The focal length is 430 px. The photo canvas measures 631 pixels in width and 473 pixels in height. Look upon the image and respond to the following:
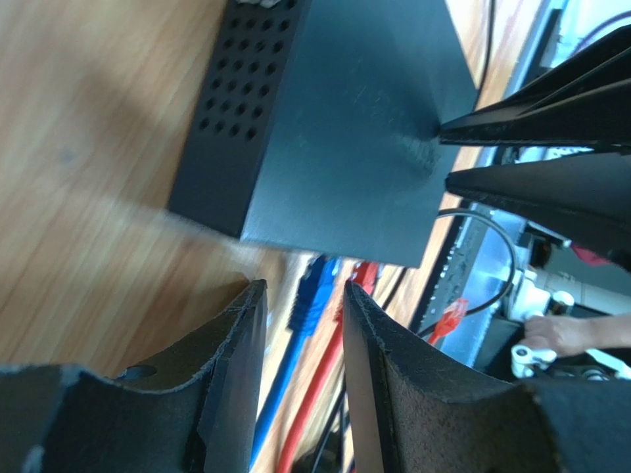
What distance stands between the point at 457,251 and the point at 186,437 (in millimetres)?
395

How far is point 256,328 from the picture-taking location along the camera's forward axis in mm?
112

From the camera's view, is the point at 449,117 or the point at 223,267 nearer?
the point at 223,267

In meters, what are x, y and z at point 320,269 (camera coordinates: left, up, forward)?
(-0.002, -0.012, 0.157)

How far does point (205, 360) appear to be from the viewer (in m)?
0.08

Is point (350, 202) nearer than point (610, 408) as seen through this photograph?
No

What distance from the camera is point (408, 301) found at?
332 mm

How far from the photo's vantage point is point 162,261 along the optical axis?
4.37 inches

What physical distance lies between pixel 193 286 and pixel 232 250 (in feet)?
0.06

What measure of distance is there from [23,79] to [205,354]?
0.06m

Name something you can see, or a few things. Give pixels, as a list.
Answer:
- blue cable (282, 385)

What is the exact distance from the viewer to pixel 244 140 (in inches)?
3.79

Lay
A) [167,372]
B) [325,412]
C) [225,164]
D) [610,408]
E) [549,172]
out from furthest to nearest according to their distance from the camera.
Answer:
[325,412] > [549,172] > [225,164] > [167,372] > [610,408]

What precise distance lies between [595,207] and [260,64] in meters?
0.12

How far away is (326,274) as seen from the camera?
15.9cm

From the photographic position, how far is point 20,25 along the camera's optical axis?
0.229 ft

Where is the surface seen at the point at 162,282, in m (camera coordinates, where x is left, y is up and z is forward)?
(0.041, -0.012, 0.113)

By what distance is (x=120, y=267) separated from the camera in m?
0.10
